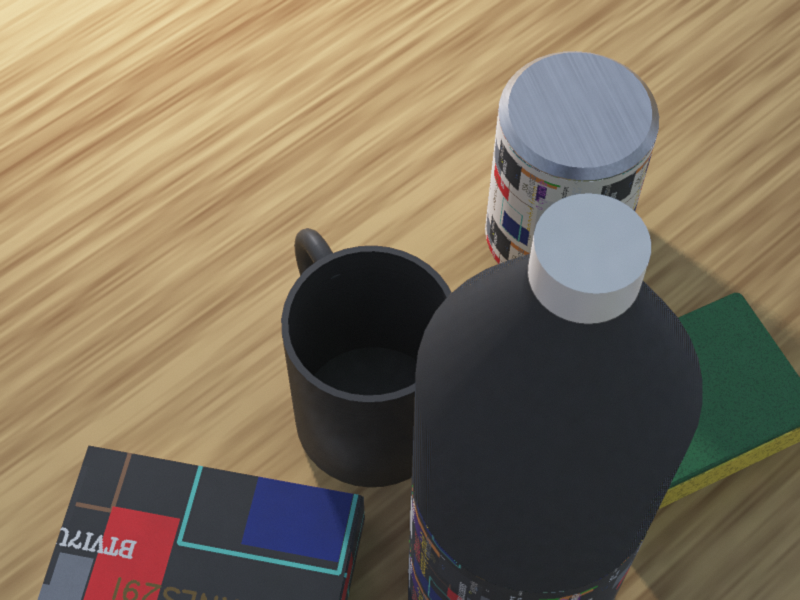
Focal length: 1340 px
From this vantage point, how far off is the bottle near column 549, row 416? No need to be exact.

approx. 37 cm

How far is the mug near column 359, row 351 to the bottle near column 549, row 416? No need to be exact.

approx. 31 cm

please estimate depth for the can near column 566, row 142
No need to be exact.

approx. 60 cm

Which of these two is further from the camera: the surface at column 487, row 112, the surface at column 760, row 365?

the surface at column 487, row 112

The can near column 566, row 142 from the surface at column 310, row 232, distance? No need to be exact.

approx. 12 cm

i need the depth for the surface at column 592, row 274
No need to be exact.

approx. 34 cm

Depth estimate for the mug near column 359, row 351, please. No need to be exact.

approx. 67 cm

